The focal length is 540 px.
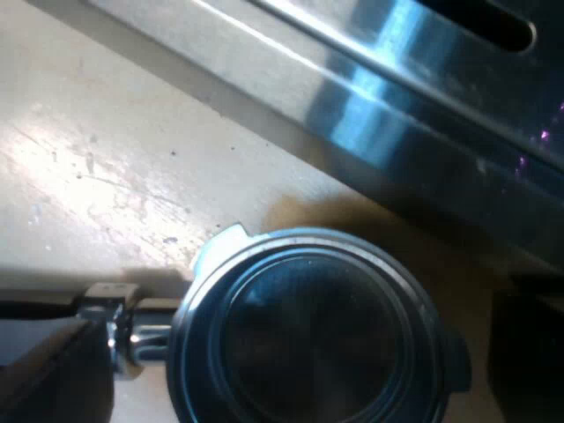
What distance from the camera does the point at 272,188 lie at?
0.490 ft

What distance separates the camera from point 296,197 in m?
0.15

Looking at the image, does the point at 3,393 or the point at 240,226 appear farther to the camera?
the point at 240,226

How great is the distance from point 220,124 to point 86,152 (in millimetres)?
41

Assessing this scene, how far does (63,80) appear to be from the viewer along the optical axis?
15.5 centimetres

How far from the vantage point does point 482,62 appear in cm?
8.5

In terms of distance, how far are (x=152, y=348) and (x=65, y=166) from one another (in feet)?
0.20

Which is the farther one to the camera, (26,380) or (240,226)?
(240,226)

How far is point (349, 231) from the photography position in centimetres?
14.7

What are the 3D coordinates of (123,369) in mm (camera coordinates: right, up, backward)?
(-45, -40, -146)

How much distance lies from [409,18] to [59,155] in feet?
0.37

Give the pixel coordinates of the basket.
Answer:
(308,335)

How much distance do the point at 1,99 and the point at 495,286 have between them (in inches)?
5.87

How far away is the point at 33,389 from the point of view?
8.2 centimetres

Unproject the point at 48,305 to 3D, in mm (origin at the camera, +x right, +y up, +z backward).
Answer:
(-65, -23, -145)

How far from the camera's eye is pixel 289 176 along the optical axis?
0.15 m

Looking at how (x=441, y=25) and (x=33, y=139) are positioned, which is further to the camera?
(x=33, y=139)

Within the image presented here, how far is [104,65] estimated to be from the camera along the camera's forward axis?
0.15 metres
